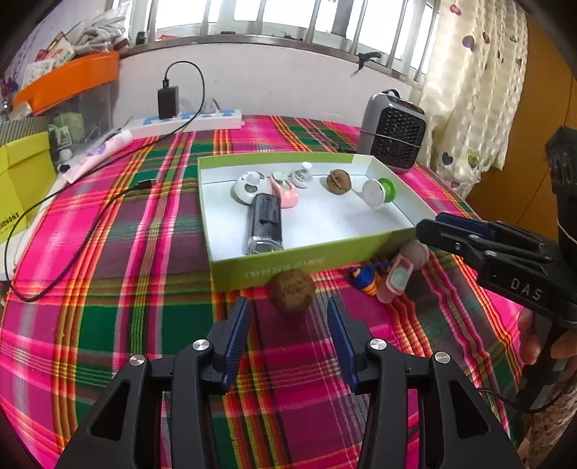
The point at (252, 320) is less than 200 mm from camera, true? Yes.
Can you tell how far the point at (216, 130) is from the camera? The depth is 14.5 in.
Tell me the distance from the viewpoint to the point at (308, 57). Depth: 17.1 in.
